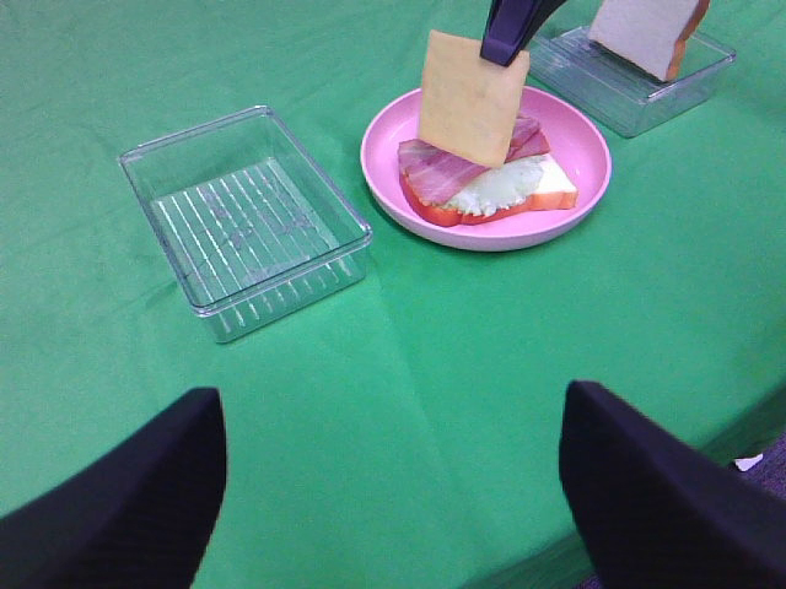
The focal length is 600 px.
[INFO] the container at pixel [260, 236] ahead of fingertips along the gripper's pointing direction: 37.4cm
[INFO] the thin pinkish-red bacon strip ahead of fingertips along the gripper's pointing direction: 39.6cm
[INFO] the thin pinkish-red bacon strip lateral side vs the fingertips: Right
